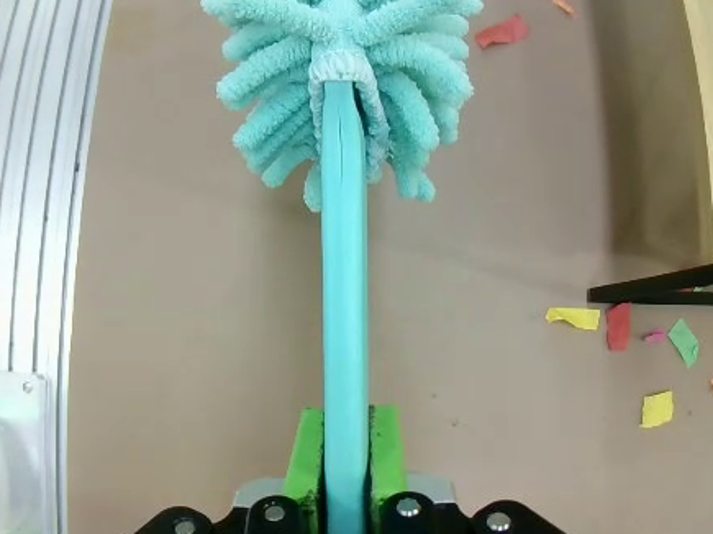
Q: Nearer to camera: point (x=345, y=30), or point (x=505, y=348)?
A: point (x=345, y=30)
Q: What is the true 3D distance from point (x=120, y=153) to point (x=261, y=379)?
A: 20.5 cm
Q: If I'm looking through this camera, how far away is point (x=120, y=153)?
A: 42.8 cm
